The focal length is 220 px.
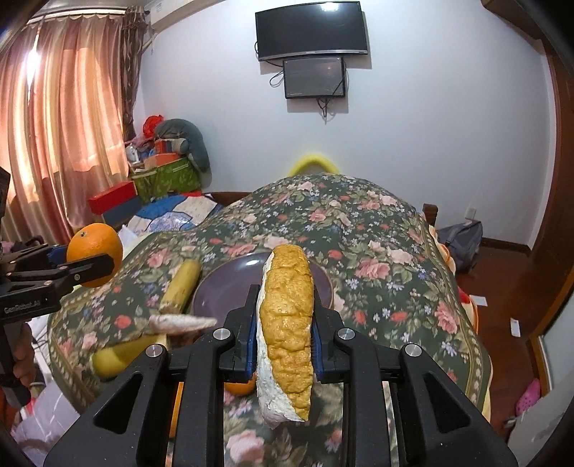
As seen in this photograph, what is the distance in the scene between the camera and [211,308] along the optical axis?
29.1 centimetres

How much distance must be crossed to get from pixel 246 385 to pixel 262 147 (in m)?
1.598

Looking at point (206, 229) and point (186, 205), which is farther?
point (186, 205)

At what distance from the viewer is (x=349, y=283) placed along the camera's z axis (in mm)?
324

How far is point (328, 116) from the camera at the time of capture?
128.7 cm

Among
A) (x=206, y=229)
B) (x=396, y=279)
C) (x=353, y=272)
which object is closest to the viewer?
(x=396, y=279)

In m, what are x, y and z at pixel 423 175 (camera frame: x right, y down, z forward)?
(0.986, -0.432, 1.249)

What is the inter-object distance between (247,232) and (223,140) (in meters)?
1.373

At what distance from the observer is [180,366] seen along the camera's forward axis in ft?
0.200

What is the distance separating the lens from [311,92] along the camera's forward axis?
3.820 feet

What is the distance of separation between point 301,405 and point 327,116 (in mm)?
1528

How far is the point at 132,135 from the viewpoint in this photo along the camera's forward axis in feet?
5.278

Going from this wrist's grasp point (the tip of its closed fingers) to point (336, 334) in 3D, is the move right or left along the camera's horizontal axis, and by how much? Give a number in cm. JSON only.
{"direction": "right", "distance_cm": 2.0}

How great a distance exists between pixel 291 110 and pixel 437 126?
100.3 centimetres

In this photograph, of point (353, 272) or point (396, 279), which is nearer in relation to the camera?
point (396, 279)

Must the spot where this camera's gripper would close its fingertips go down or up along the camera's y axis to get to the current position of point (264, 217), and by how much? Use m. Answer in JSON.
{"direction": "up", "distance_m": 0.091}

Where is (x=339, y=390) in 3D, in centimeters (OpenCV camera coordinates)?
(6.1, 15.4, 18.1)

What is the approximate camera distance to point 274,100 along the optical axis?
4.382 ft

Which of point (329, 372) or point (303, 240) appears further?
point (303, 240)

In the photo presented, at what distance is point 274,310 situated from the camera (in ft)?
0.266

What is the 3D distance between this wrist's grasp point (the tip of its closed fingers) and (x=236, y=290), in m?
0.210

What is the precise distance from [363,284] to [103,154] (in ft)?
6.388

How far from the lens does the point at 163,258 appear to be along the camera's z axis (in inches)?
15.42

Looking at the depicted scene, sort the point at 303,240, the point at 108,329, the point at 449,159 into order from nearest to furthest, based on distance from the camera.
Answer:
1. the point at 108,329
2. the point at 303,240
3. the point at 449,159

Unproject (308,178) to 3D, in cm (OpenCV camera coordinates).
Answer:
(9.2, -19.7, 70.8)

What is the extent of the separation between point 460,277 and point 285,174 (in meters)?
1.421

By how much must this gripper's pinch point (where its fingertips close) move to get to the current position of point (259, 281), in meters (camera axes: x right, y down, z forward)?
(-0.033, 0.030, 0.209)
